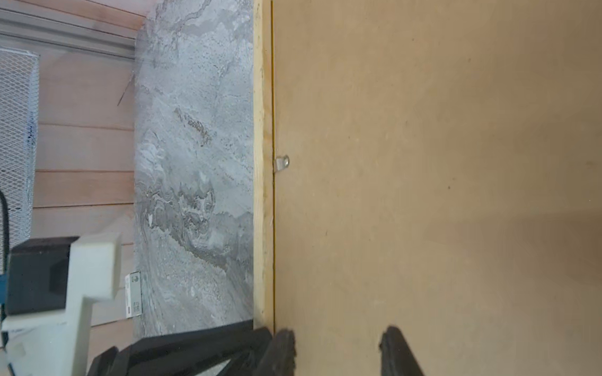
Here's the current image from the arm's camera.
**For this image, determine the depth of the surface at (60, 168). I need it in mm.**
631 mm

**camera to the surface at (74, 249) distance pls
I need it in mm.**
200 mm

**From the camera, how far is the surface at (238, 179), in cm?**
31.5 cm

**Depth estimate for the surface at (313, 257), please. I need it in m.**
0.217 m

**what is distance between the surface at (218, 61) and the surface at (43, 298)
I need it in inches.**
9.0 in

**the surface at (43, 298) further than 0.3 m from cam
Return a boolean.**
false

